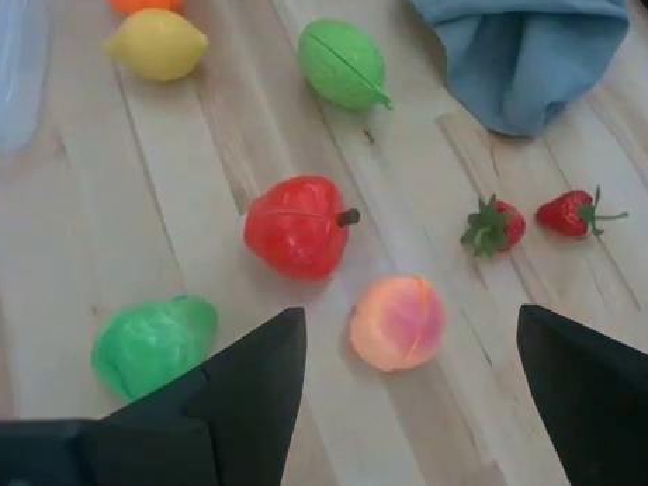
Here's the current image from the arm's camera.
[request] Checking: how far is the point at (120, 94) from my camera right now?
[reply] The depth of the point at (120, 94) is 32.4 cm.
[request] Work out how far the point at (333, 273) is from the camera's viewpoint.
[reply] The point at (333, 273) is at a depth of 28.9 cm.
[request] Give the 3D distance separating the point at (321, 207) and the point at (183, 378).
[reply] distance from the point at (321, 207) to the point at (183, 378) is roughly 18.2 cm
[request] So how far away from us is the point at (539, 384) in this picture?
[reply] By my estimate, the point at (539, 384) is 9.1 cm from the camera.
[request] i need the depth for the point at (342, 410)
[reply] The point at (342, 410) sits 26.1 cm from the camera.
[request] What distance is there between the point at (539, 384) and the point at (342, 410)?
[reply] From the point at (539, 384) to the point at (342, 410) it is 18.5 cm.
